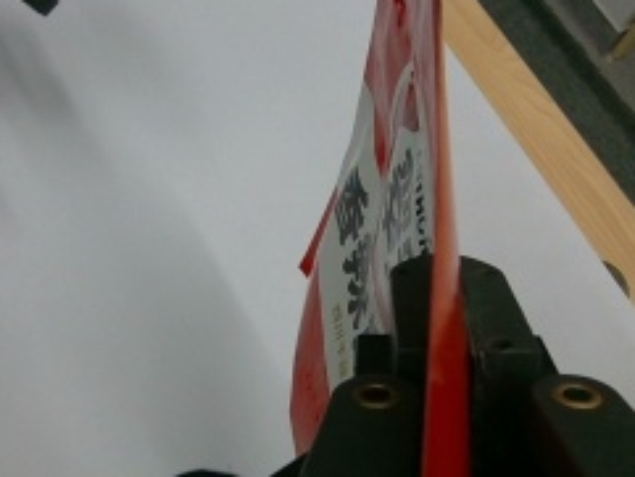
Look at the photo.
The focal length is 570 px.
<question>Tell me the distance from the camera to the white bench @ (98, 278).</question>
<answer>I'd say 38.3 centimeters.</answer>
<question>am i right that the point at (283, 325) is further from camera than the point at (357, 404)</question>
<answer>Yes.</answer>
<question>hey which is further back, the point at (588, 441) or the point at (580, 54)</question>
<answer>It's the point at (580, 54).</answer>
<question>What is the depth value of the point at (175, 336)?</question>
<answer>37.4 centimeters, roughly.</answer>
